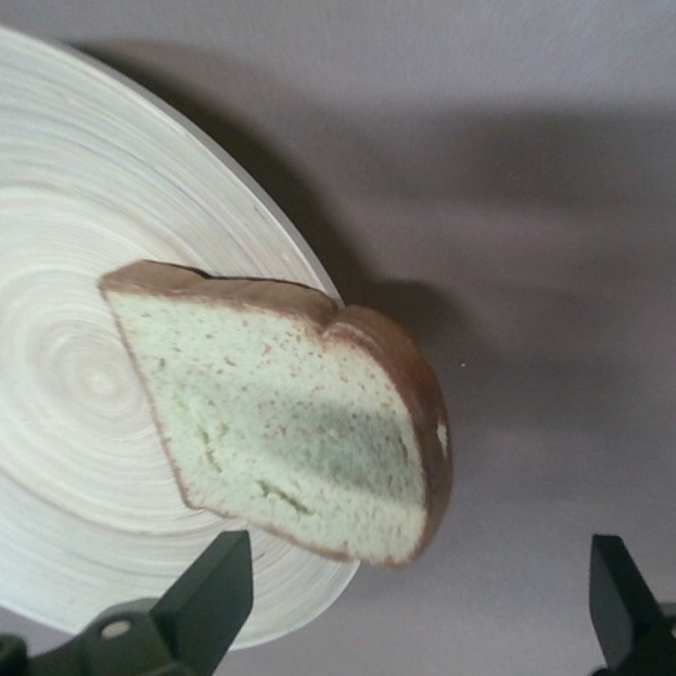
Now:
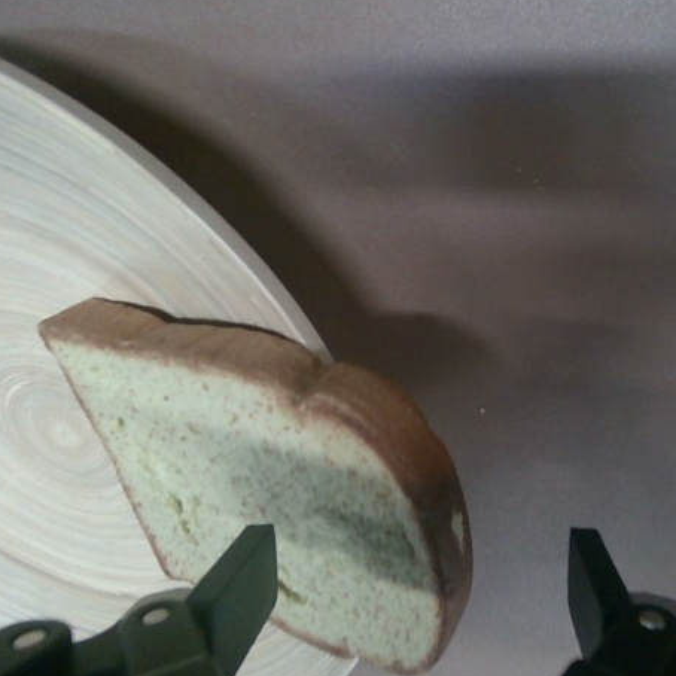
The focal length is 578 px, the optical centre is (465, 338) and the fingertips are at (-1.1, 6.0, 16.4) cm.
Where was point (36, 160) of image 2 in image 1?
[113, 141]
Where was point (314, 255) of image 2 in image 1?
[330, 228]
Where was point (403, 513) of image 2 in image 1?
[400, 419]
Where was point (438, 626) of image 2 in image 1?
[424, 518]
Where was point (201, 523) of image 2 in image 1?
[226, 450]
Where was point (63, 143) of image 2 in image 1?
[139, 129]
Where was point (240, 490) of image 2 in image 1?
[265, 414]
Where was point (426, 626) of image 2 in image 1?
[415, 519]
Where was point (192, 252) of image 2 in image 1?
[236, 218]
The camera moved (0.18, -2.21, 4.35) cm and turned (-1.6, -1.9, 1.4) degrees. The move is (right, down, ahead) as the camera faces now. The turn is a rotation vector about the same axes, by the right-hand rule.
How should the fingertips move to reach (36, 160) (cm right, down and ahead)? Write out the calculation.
In image 1: (113, 141)
Lens distortion: small
With the camera's turn undone = (113, 141) rotated by (1.6, 1.9, -1.4) degrees = (131, 135)
Disparity in x = 131 - 36 = 95 px
Pixels from centre = 131 - 465 = -334 px
Depth = (focal length * move right - pixels from centre * move ahead) / disparity = (578 * 0.18 - (-334) * 4.35) / 95 = (104.04 - (-1452.9)) / 95 = 1556.94 / 95 = 16.4 cm
Right of the camera ≈ -12.4 cm
Down from the camera ≈ -5.1 cm
From the fingertips = (right, down, depth) - fingertips = (-12.4, -5.1, 16.4) - (-1.1, 6.0, 16.4) = (-11.3, -11.1, 0.0) cm
Between the fingers? no
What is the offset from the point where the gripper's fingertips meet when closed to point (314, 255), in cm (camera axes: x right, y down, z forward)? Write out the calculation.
In image 1: (330, 228)
Lens distortion: small
With the camera's turn undone = (330, 228) rotated by (1.6, 1.9, -1.4) degrees = (347, 215)
Disparity in y = 215 - 255 = -40 px
Pixels from centre = 215 - 338 = -123 px
Depth = (focal length * move down - pixels from centre * move ahead) / disparity = (578 * (-2.21) - (-123) * 4.35) / (-40) = (-1277.38 - (-535.05)) / (-40) = -742.33 / (-40) = 18.6 cm
Right of the camera = (x - centre x) * depth / focal length = (314 - 465) * 18.6 / 578 = -4.9 cm
Down from the camera = (y - centre y) * depth / focal length = (255 - 338) * 18.6 / 578 = -2.7 cm
From the fingertips = (right, down, depth) - fingertips = (-4.9, -2.7, 18.6) - (-1.1, 6.0, 16.4) = (-3.8, -8.7, 2.2) cm
Between the fingers? no
